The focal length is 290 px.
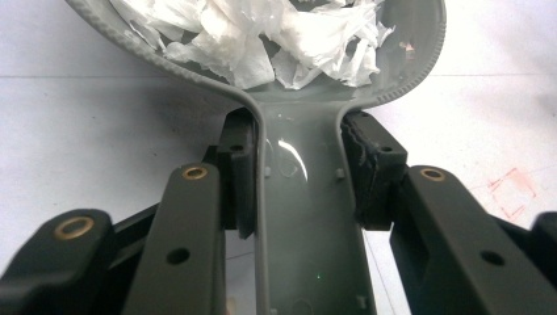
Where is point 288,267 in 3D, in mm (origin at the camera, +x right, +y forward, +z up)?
(3, 74, -29)

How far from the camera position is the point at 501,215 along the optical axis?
185mm

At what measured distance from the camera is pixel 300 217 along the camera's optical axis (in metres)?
0.082

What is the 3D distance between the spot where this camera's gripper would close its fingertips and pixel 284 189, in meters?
0.026

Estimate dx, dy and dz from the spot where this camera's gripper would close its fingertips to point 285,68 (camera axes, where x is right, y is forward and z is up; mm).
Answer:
(-2, 20, 35)

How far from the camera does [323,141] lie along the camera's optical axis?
96 millimetres

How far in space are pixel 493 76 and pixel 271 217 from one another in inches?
11.01

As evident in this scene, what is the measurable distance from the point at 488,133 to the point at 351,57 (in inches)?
6.07

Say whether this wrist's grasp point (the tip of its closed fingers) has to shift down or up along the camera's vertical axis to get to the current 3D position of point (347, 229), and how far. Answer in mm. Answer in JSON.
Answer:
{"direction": "down", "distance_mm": 25}

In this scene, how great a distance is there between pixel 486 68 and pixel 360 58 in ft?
0.666

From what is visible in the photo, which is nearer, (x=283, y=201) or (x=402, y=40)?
(x=283, y=201)

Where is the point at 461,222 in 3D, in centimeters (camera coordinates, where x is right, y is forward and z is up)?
(3.9, 6.1, -1.4)

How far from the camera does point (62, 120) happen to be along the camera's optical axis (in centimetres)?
11.7

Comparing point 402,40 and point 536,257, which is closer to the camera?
point 536,257

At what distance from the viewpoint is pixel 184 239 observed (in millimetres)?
56

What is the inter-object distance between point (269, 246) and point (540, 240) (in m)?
0.062

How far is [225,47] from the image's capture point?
4.58 inches

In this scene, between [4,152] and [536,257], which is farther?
[4,152]

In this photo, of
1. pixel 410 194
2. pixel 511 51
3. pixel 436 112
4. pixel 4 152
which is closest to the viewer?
pixel 410 194

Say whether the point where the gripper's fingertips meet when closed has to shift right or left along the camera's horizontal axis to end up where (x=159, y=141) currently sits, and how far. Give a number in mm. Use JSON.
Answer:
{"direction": "left", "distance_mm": 58}

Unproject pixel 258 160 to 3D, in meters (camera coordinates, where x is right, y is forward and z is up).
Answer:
(-0.006, 0.089, -0.001)

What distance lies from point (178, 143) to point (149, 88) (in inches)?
1.26

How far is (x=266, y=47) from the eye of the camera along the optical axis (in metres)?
0.130

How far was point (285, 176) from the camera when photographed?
0.291 ft

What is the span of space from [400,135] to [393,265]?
3.24 inches

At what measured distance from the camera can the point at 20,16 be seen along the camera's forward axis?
0.128 meters

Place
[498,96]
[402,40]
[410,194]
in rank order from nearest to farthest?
[410,194], [402,40], [498,96]
